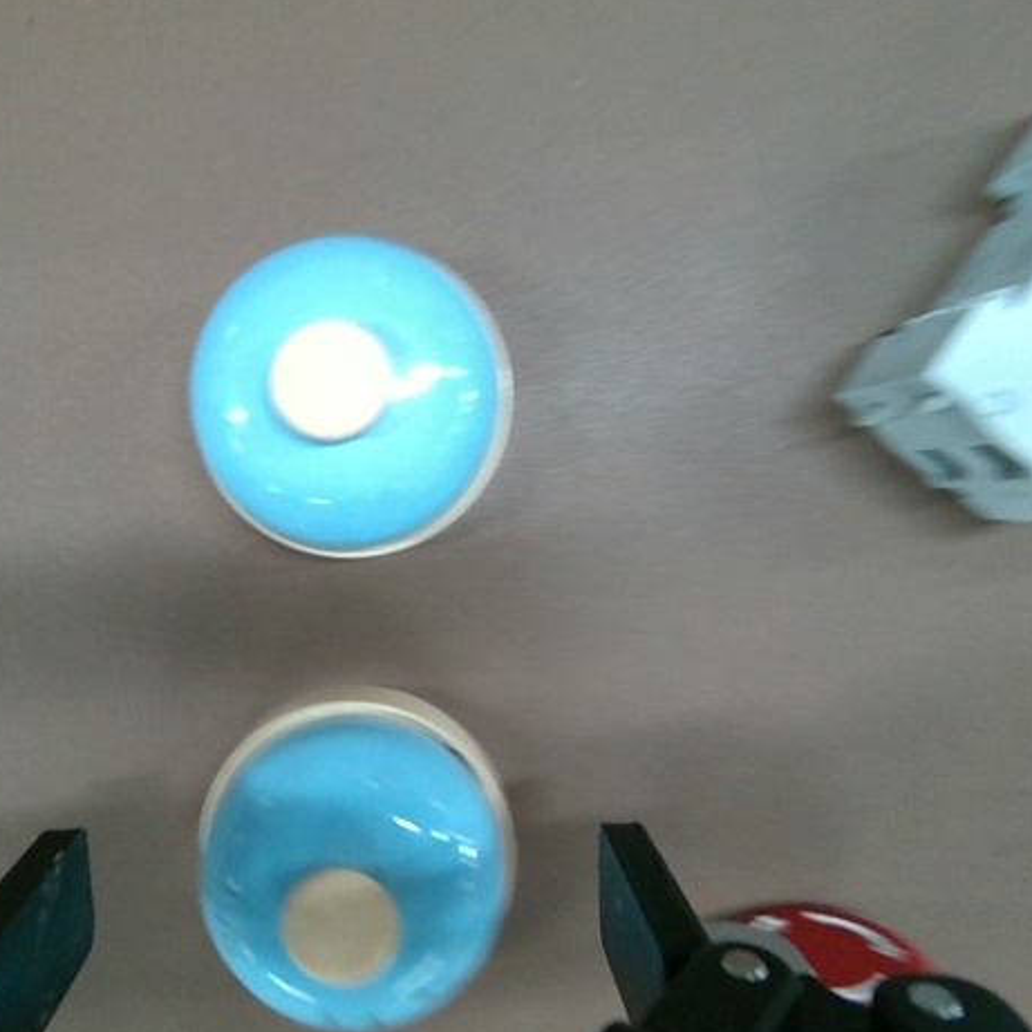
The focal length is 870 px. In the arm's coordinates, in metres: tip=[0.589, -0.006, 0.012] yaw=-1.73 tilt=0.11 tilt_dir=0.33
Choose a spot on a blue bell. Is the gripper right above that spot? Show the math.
Blue bell: at (352, 862)
Where the gripper would land: (344, 842)
Gap right in the image ~ 0.003 m
Gap up in the image ~ 0.001 m
Image right, in the arm's axes = (cos(yaw), sin(yaw)) = (cos(-1.73), sin(-1.73)) = (-0.159, -0.987)
Image up, in the arm's axes = (-sin(yaw), cos(yaw)) = (0.987, -0.159)
Move = gap right * image right + gap up * image up = 0.003 * (-0.159, -0.987) + 0.001 * (0.987, -0.159) = (0.001, -0.003) m
Target = tip + move = (0.589, -0.006) + (0.001, -0.003) = (0.590, -0.009) m
Distance to move = sqrt(0.001**2 + (-0.003)**2) = 0.003 m
Lined up (within 0.02 m)? 0.003 < 0.02, so yes
